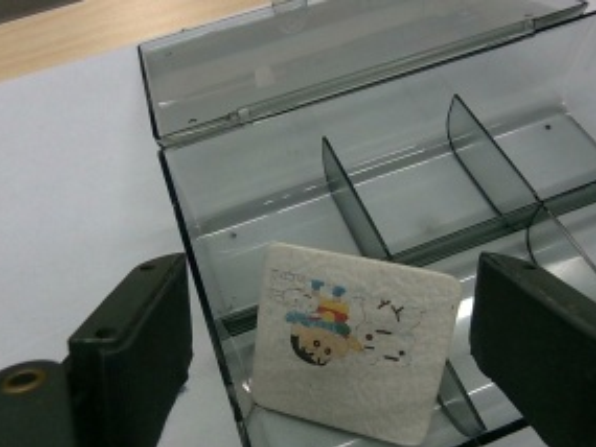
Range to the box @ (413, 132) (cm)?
20.5 centimeters
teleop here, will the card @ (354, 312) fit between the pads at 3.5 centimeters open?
no
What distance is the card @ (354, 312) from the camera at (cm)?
14.0 centimeters
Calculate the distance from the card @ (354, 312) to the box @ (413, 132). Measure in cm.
10.4 centimeters
